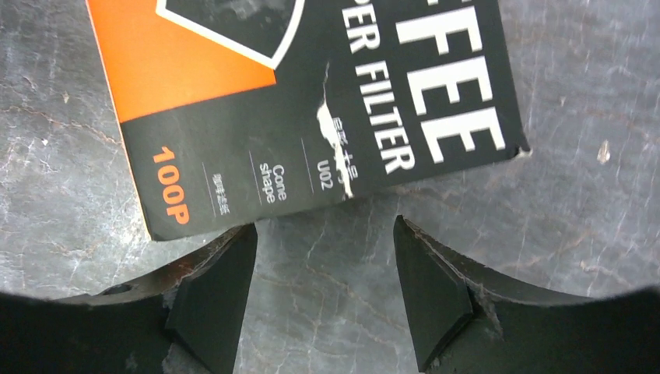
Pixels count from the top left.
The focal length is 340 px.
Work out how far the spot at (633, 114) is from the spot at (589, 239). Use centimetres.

7 centimetres

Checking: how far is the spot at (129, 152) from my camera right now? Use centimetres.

11 centimetres

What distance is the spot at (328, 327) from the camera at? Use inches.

7 inches

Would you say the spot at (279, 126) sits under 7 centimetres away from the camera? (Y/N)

N

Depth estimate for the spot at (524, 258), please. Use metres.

0.17 metres

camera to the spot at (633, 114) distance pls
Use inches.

7 inches

